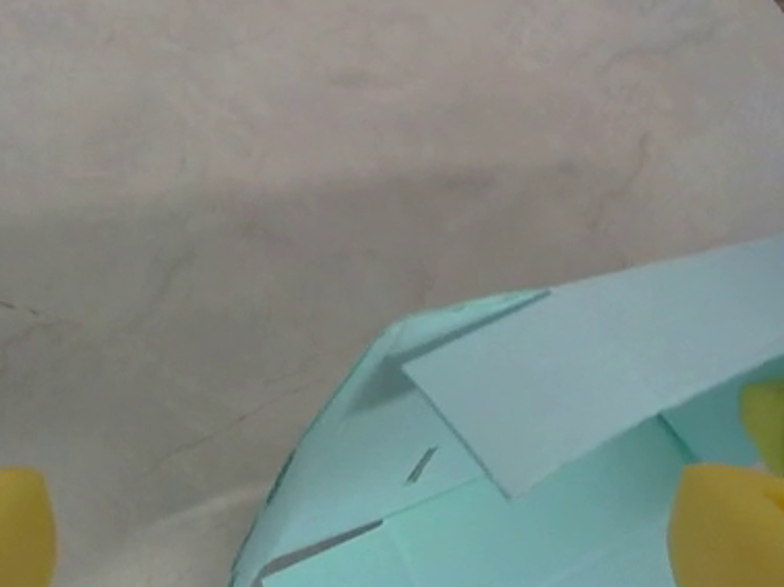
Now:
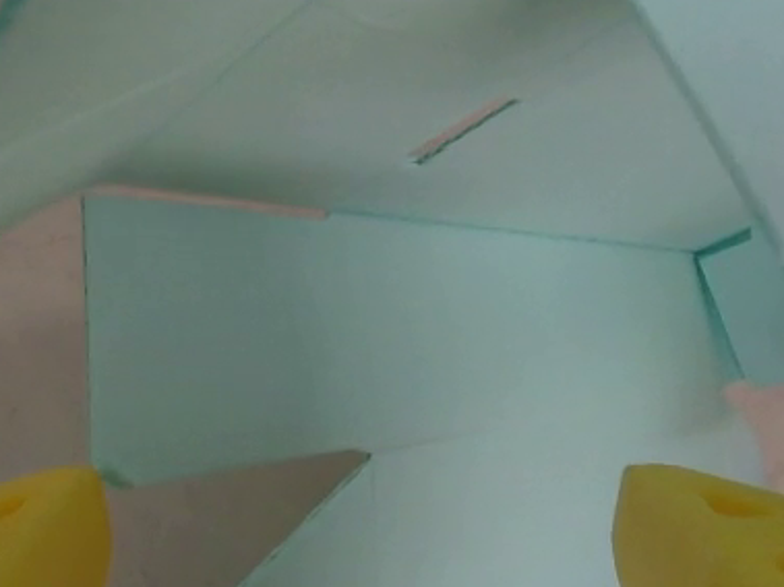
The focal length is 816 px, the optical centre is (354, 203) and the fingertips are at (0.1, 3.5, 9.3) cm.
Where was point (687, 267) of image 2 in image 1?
[656, 424]
